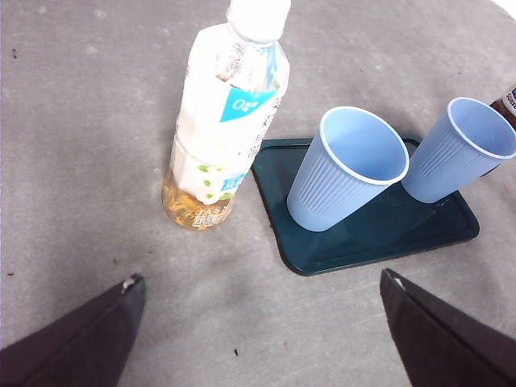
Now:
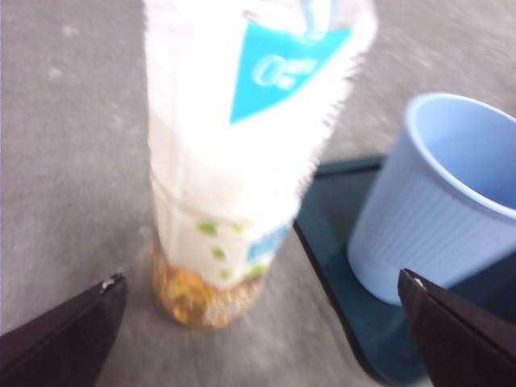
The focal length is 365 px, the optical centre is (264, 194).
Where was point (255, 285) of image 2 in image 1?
[225, 208]
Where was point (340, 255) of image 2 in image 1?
[281, 198]
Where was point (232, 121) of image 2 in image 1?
[221, 121]
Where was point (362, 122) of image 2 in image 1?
[314, 110]
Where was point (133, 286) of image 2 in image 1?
[149, 202]
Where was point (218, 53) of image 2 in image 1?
[218, 95]
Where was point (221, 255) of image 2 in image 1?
[208, 185]
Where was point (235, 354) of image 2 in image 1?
[209, 246]
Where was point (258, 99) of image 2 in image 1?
[233, 114]
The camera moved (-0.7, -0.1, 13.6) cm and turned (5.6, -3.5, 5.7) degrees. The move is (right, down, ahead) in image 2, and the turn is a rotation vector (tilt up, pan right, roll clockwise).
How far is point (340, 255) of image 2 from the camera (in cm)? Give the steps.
Same point in image 1: (281, 198)
Lens distortion: small
Without the rotation = (281, 198) rotated by (-5.6, 3.5, -5.7) degrees = (306, 231)
Parallax in x = 306 - 340 = -34 px
Pixels from centre = 306 - 264 = 42 px
Depth = (focal length × move right - pixels from centre × move ahead) / parallax = (365 × (-0.7) - 42 × 13.6) / (-34) = (-255.5 - 571.2) / (-34) = -826.7 / (-34) = 24.3 cm
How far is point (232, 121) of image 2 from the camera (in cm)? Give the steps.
Same point in image 1: (221, 121)
Lens distortion: small
Without the rotation = (221, 121) rotated by (-5.6, 3.5, -5.7) degrees = (239, 161)
Parallax in y = 161 - 121 = 40 px
Pixels from centre = 161 - 194 = -33 px
Depth = (focal length × move down - pixels from centre × move ahead) / parallax = (365 × (-0.1) - (-33) × 13.6) / 40 = (-36.5 - (-448.8)) / 40 = 412.3 / 40 = 10.3 cm
